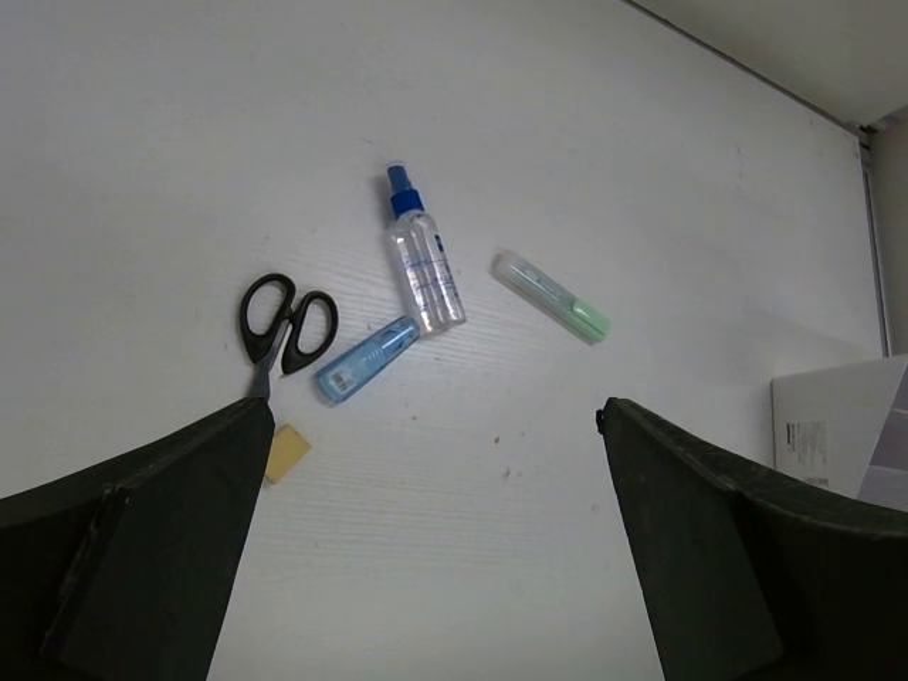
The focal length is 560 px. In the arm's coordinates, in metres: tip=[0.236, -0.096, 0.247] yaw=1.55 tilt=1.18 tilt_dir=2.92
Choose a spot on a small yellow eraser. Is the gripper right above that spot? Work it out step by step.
Small yellow eraser: pixel (288, 446)
Where the gripper would land: (289, 454)
Offset right in the image ≈ -0.001 m
Offset up in the image ≈ 0.005 m
Image right, in the arm's axes = (cos(yaw), sin(yaw)) = (cos(1.55), sin(1.55)) = (0.021, 1.000)
Image up, in the arm's axes = (-sin(yaw), cos(yaw)) = (-1.000, 0.021)
Move = offset right * image right + offset up * image up = -0.001 * (0.021, 1.000) + 0.005 * (-1.000, 0.021) = (-0.005, -0.001) m
Target = tip + move = (0.236, -0.096) + (-0.005, -0.001) = (0.231, -0.097) m
Distance to move = sqrt((-0.005)^2 + (-0.001)^2) = 0.005 m
Lined up (within 0.02 m)? 0.005 < 0.02, so yes
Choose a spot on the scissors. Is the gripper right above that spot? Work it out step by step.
Scissors: pixel (263, 346)
Where the gripper would land: (289, 454)
Offset right in the image ≈ -0.021 m
Offset up in the image ≈ 0.068 m
Image right, in the arm's axes = (cos(yaw), sin(yaw)) = (cos(1.55), sin(1.55)) = (0.021, 1.000)
Image up, in the arm's axes = (-sin(yaw), cos(yaw)) = (-1.000, 0.021)
Move = offset right * image right + offset up * image up = -0.021 * (0.021, 1.000) + 0.068 * (-1.000, 0.021) = (-0.068, -0.020) m
Target = tip + move = (0.236, -0.096) + (-0.068, -0.020) = (0.168, -0.116) m
Distance to move = sqrt((-0.068)^2 + (-0.020)^2) = 0.071 m
Lined up (within 0.02 m)? 0.071 >= 0.02, so no
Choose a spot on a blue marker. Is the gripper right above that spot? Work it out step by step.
Blue marker: pixel (363, 361)
Where the gripper would land: (289, 454)
Offset right in the image ≈ 0.045 m
Offset up in the image ≈ 0.063 m
Image right, in the arm's axes = (cos(yaw), sin(yaw)) = (cos(1.55), sin(1.55)) = (0.021, 1.000)
Image up, in the arm's axes = (-sin(yaw), cos(yaw)) = (-1.000, 0.021)
Move = offset right * image right + offset up * image up = 0.045 * (0.021, 1.000) + 0.063 * (-1.000, 0.021) = (-0.062, 0.046) m
Target = tip + move = (0.236, -0.096) + (-0.062, 0.046) = (0.174, -0.050) m
Distance to move = sqrt((-0.062)^2 + 0.046^2) = 0.077 m
Lined up (within 0.02 m)? 0.077 >= 0.02, so no
